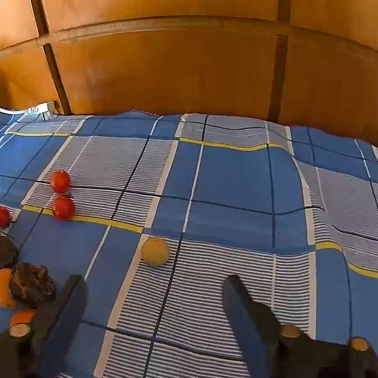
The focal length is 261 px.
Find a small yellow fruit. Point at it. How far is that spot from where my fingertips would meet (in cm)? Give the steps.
Where the fingertips would meet: at (155, 280), depth: about 12.9 cm
Small yellow fruit: at (155, 250), depth: about 23.5 cm
Forward = object depth - fingertip depth = 23.5 - 12.9 = 10.6 cm
Right of the fingertips: about 0.0 cm
Down from the fingertips: about 0.1 cm
Total distance = sqrt(forward^2 + right^2 + down^2) = sqrt(10.6^2 + 0.0^2 + 0.1^2) = 10.6 cm
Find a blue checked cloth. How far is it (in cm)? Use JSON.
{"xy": [243, 184], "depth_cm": 29.7}
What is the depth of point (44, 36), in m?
0.363
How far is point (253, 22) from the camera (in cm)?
28.1
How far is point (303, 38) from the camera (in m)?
0.273
